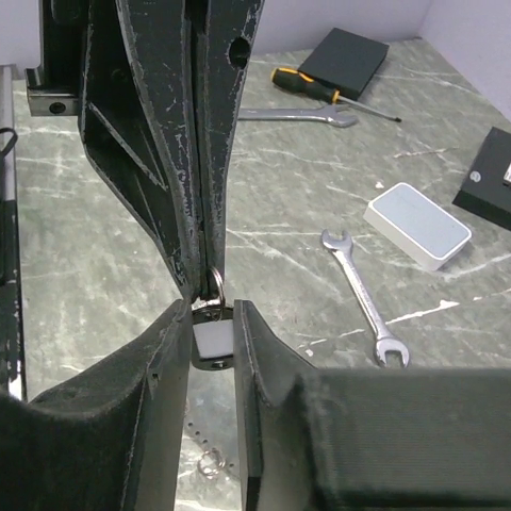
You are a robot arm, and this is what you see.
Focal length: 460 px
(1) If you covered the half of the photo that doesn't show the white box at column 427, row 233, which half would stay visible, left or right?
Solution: right
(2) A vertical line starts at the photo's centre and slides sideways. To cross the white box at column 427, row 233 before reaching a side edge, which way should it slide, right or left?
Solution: right
